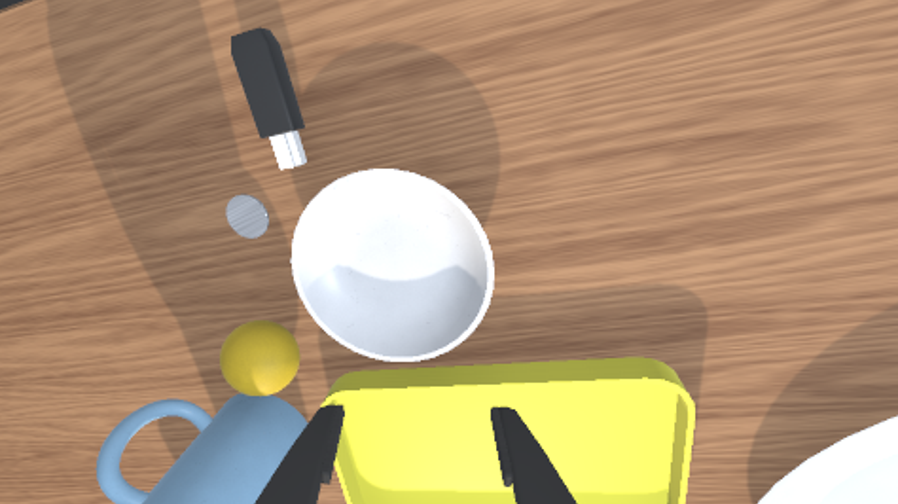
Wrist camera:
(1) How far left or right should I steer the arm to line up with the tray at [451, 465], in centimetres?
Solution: Right: 2.2 centimetres
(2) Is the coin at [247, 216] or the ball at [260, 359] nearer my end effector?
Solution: The ball
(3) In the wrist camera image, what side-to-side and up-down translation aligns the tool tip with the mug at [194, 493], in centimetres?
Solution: Left: 11.1 centimetres, down: 8.7 centimetres
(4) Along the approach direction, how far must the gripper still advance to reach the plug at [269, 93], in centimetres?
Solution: 10.1 centimetres
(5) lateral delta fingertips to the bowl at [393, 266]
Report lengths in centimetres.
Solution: Left: 1.3 centimetres
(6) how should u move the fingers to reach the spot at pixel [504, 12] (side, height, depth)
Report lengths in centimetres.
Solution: Right: 3.4 centimetres, up: 11.8 centimetres, forward: 10.1 centimetres
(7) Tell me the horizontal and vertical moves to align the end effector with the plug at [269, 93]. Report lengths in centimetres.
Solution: Left: 6.5 centimetres, up: 8.8 centimetres
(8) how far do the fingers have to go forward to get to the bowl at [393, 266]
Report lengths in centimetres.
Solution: 10.0 centimetres
